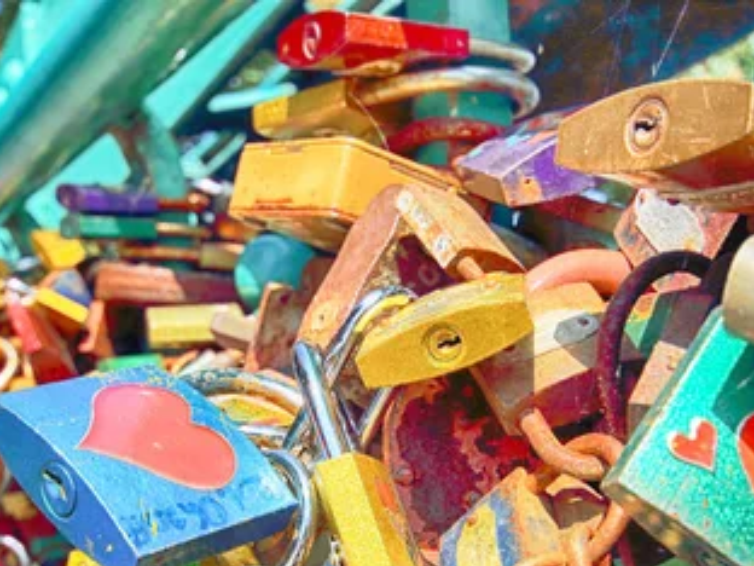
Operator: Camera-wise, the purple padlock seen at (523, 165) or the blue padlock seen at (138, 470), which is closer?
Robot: the blue padlock
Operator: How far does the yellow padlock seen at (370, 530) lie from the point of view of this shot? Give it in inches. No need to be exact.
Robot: 16 in
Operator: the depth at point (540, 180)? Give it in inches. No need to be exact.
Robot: 18 in
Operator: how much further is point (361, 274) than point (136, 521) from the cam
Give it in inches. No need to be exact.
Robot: 3 in
